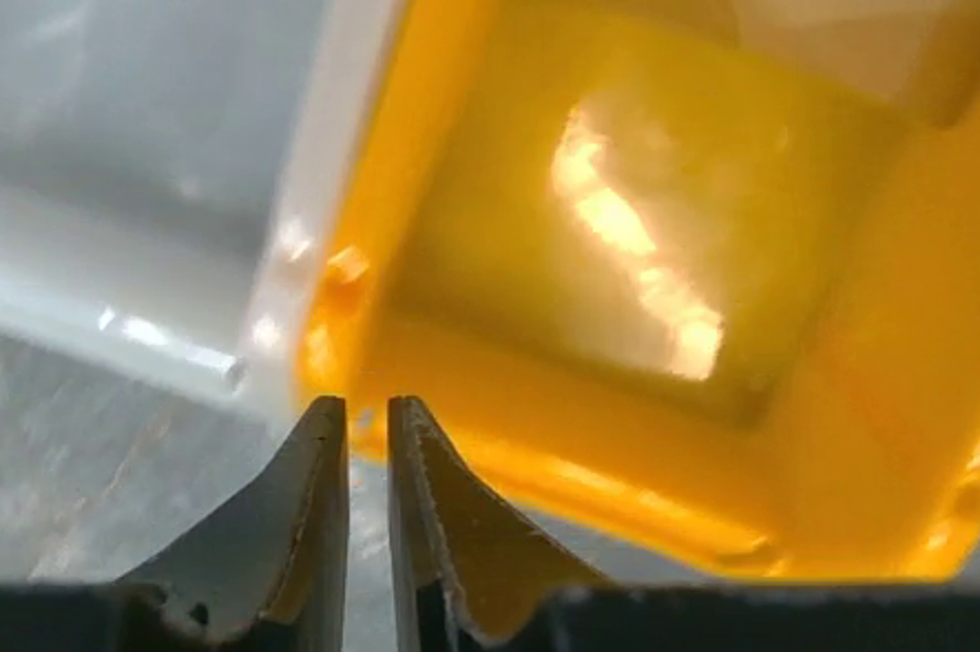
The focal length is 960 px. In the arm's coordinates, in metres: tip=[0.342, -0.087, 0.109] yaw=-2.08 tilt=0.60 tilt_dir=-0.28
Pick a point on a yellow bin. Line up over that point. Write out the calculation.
Yellow bin: pixel (846, 20)
Spot straight below the gripper: (430, 264)
Offset right in the image ~ 0.082 m
Offset up in the image ~ 0.058 m
Image right, in the arm's axes = (cos(yaw), sin(yaw)) = (cos(-2.08), sin(-2.08)) = (-0.487, -0.873)
Image up, in the arm's axes = (-sin(yaw), cos(yaw)) = (0.873, -0.487)
Move = offset right * image right + offset up * image up = 0.082 * (-0.487, -0.873) + 0.058 * (0.873, -0.487) = (0.011, -0.100) m
Target = tip + move = (0.342, -0.087) + (0.011, -0.100) = (0.353, -0.187) m
Distance to move = sqrt(0.011**2 + (-0.100)**2) = 0.101 m
Already lined up (within 0.02 m)? 0.101 >= 0.02, so no
